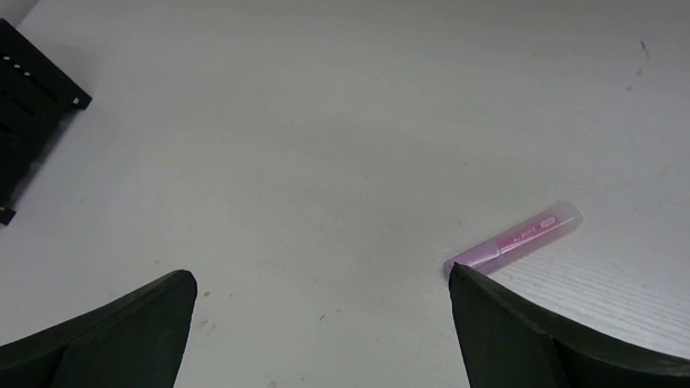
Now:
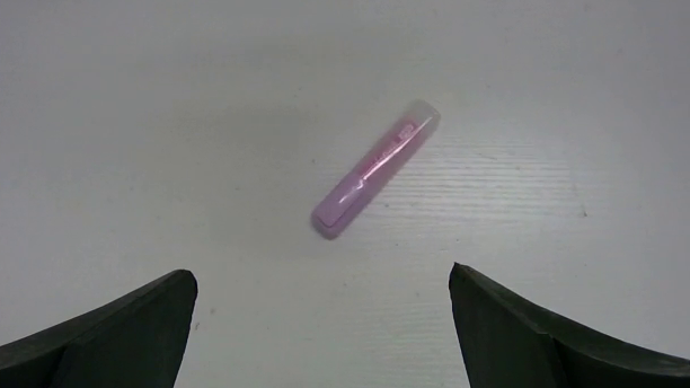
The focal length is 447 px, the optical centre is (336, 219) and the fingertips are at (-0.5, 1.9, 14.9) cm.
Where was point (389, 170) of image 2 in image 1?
[523, 250]
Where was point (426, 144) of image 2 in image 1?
[563, 239]
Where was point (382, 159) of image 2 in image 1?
[521, 240]
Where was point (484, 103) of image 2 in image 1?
[627, 222]
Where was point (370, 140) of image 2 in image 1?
[514, 221]
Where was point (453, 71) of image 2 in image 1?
[606, 188]
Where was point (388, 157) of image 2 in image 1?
[526, 239]
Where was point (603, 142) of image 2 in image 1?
out of view
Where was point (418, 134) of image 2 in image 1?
[559, 228]
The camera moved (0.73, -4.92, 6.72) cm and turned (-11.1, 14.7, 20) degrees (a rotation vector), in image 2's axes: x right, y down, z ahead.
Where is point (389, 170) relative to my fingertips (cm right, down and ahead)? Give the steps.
In image 1: (523, 250)
Lens distortion: small
With the camera's turn undone = (523, 250) rotated by (11.1, -14.7, -20) degrees = (387, 122)
Parallax in y = 122 - 170 = -48 px
Pixels from centre = 122 - 219 = -97 px
Depth = (focal length · move down - pixels from centre · move ahead) / parallax = (447 · (-4.92) - (-97) · 6.72) / (-48) = (-2199.24 - (-651.84)) / (-48) = -1547.4 / (-48) = 32.2 cm
Right of the camera = (x - centre x) · depth / focal length = (389 - 336) · 32.2 / 447 = 3.8 cm
Down from the camera = (y - centre y) · depth / focal length = (170 - 219) · 32.2 / 447 = -3.5 cm
Offset = (right, down, depth) - fingertips = (3.8, -3.5, 32.2) - (-0.5, 1.9, 14.9) = (4.3, -5.4, 17.3) cm
If I closed now, would that point be between the fingertips? no
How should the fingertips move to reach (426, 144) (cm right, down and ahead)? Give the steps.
In image 1: (563, 239)
Lens distortion: small
With the camera's turn undone = (563, 239) rotated by (11.1, -14.7, -20) degrees = (418, 100)
Parallax in y = 100 - 144 = -44 px
Pixels from centre = 100 - 219 = -119 px
Depth = (focal length · move down - pixels from centre · move ahead) / parallax = (447 · (-4.92) - (-119) · 6.72) / (-44) = (-2199.24 - (-799.68)) / (-44) = -1399.56 / (-44) = 31.8 cm
Right of the camera = (x - centre x) · depth / focal length = (426 - 336) · 31.8 / 447 = 6.4 cm
Down from the camera = (y - centre y) · depth / focal length = (144 - 219) · 31.8 / 447 = -5.3 cm
Offset = (right, down, depth) - fingertips = (6.4, -5.3, 31.8) - (-0.5, 1.9, 14.9) = (6.9, -7.2, 16.9) cm
If I closed now, would that point be between the fingertips? no
